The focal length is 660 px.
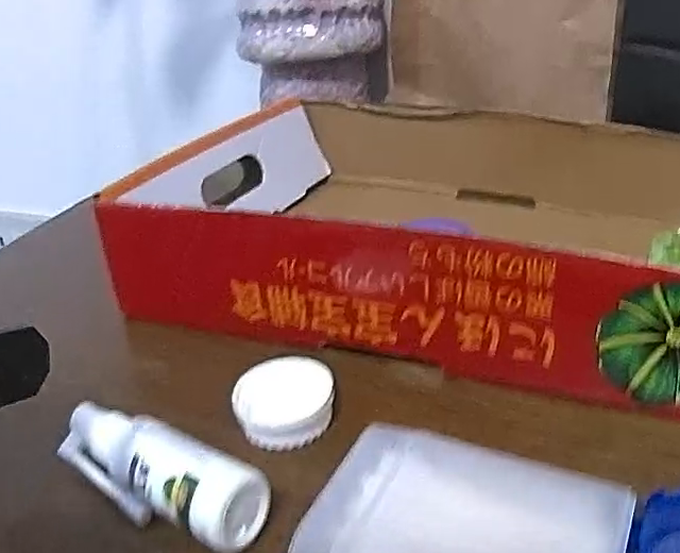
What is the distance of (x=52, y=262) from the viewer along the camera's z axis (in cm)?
45.1

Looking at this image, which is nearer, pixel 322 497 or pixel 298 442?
pixel 322 497

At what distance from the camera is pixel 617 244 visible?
0.393m

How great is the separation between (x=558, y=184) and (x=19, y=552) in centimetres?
39.4

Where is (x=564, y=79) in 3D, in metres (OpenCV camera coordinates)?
(0.166, -0.159, 0.475)

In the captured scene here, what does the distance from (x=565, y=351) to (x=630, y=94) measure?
0.262 metres

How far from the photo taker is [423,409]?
0.262 meters

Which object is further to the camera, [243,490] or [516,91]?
[516,91]

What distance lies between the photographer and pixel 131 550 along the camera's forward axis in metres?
0.208

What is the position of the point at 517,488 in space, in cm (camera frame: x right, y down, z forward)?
(4.7, 5.7, 16.4)

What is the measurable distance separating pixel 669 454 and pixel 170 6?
2.400 ft

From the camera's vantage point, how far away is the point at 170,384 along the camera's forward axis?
295 mm

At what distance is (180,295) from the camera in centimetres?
32.8

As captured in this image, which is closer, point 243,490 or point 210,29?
point 243,490

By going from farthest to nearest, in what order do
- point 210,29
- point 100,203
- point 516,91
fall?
point 210,29, point 516,91, point 100,203

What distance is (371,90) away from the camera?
0.608 metres

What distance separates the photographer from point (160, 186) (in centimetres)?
36.8

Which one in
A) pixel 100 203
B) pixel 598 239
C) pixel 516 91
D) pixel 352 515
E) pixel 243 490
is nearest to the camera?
pixel 352 515

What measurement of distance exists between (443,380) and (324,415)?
59 mm

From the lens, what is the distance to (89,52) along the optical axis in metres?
0.829

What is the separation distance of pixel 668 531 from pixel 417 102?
1.498 ft

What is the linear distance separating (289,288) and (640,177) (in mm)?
262

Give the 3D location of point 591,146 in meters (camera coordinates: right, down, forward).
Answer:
(0.166, -0.093, 0.417)
